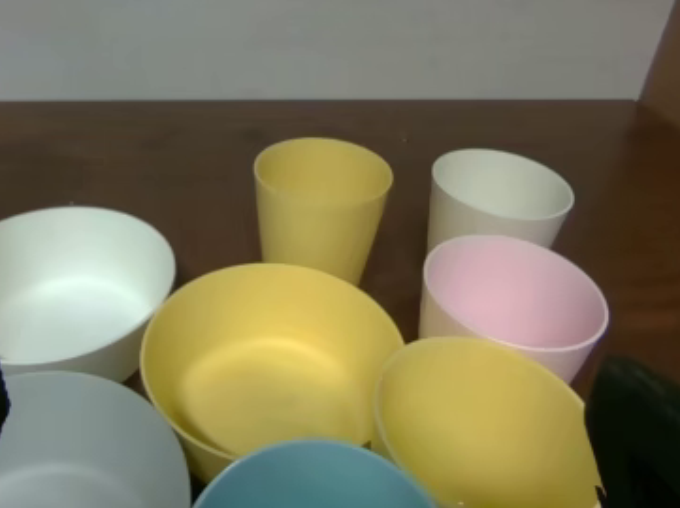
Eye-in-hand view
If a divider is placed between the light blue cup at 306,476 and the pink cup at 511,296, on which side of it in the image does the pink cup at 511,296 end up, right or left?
Right
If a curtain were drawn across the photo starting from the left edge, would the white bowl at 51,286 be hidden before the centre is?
Yes
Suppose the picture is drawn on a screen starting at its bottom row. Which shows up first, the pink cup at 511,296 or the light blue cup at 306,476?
The light blue cup
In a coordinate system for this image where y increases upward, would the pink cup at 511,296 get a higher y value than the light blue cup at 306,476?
Yes
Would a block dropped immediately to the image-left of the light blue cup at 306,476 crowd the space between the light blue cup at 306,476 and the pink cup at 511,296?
No
